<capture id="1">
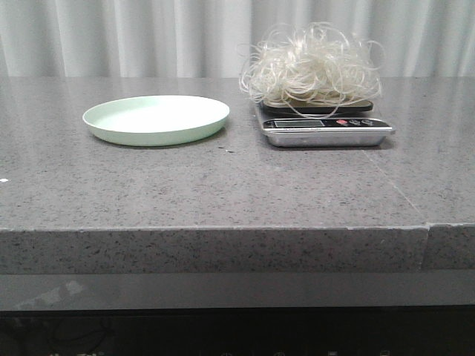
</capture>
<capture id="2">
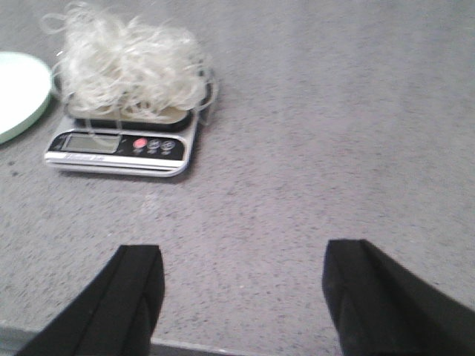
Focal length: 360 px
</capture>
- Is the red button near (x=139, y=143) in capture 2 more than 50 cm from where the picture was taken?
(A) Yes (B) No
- B
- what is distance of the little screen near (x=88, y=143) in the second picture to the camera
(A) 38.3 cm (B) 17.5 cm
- A
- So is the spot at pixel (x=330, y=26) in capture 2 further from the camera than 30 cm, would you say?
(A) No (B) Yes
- B
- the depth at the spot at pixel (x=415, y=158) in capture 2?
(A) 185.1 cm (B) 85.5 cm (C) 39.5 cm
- C
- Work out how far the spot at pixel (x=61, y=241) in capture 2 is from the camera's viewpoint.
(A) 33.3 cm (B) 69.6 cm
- A
